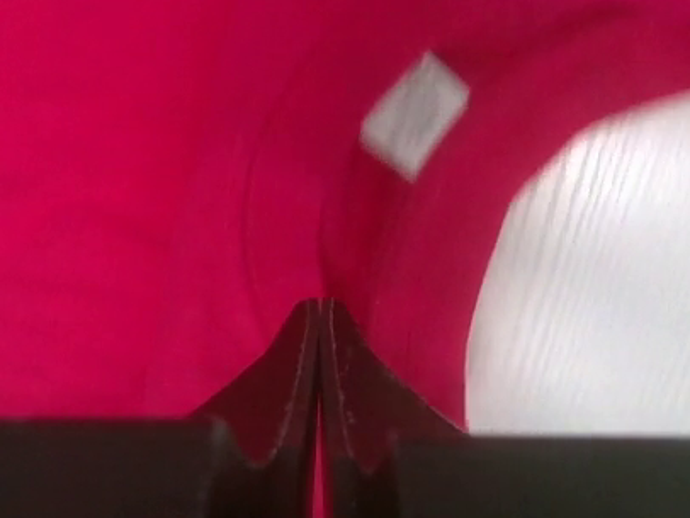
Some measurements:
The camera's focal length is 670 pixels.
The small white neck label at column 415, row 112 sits 17.8 cm from the camera.
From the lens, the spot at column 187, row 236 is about 19.9 cm away.
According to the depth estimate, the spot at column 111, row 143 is 19.5 cm from the camera.
